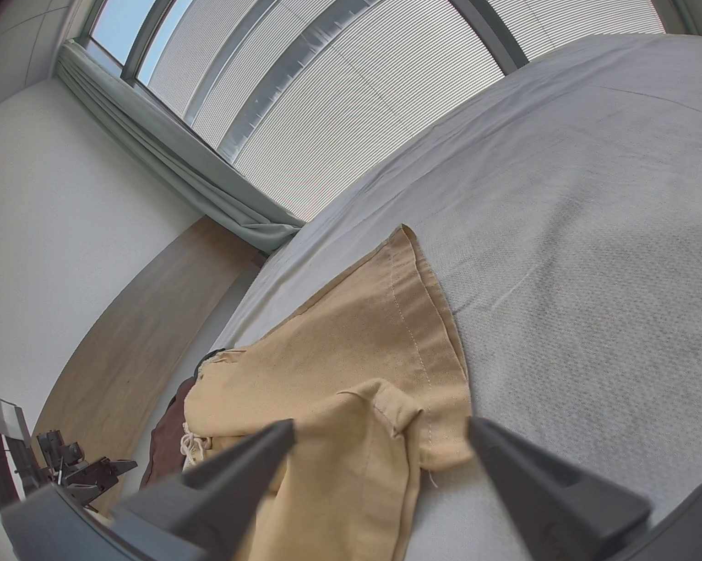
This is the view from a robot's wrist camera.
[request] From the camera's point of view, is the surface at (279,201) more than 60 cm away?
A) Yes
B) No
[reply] A) Yes
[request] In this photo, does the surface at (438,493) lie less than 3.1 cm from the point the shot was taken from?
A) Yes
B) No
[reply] B) No
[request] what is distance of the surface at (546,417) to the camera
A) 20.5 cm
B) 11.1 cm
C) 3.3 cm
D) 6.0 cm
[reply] D) 6.0 cm
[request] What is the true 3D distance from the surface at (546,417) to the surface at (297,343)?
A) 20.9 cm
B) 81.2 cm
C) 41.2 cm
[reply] A) 20.9 cm
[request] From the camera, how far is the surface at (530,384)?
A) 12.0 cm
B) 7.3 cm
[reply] B) 7.3 cm
